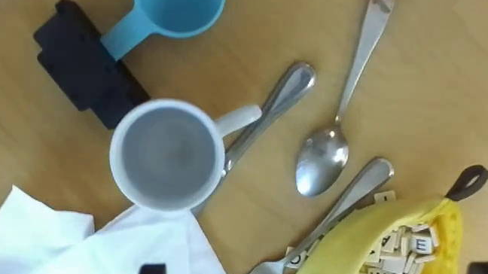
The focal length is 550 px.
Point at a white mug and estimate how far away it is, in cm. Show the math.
Pixel: (166, 142)
Opposite edges: (179, 211), (187, 102)
Span in the image = sqrt((187 - 179)**2 + (211 - 102)**2) = 109 px
Actual span ~ 7.9 cm
Depth = focal length * actual span / span in the image = 550 * 7.9 / 109 = 39.9 cm
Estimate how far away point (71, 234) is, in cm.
48.7
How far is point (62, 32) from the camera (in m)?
0.432
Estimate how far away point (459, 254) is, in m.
0.521
